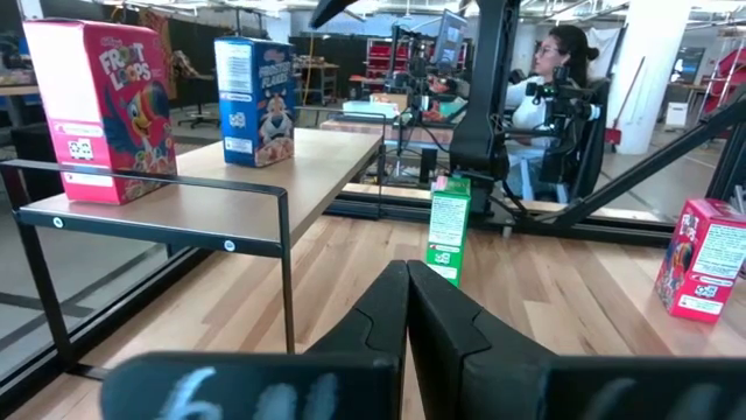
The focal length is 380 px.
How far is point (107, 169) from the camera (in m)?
0.256
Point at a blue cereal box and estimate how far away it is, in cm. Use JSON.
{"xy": [252, 60], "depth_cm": 35.1}
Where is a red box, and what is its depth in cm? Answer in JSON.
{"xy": [705, 252], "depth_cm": 39.7}
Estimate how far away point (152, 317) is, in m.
0.387
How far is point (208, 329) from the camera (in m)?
0.375
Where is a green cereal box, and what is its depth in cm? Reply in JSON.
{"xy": [451, 188], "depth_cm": 44.3}
